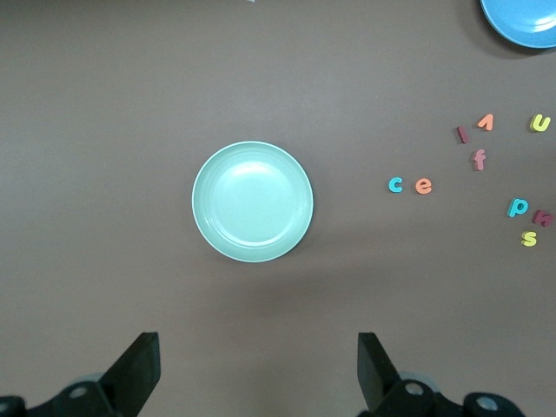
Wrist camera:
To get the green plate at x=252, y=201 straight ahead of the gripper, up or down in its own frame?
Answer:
In the gripper's frame, pointing straight at the green plate at x=252, y=201 requires the gripper to move up.
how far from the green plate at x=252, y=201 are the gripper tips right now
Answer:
The distance separating the green plate at x=252, y=201 from the fingertips is 0.408 m.
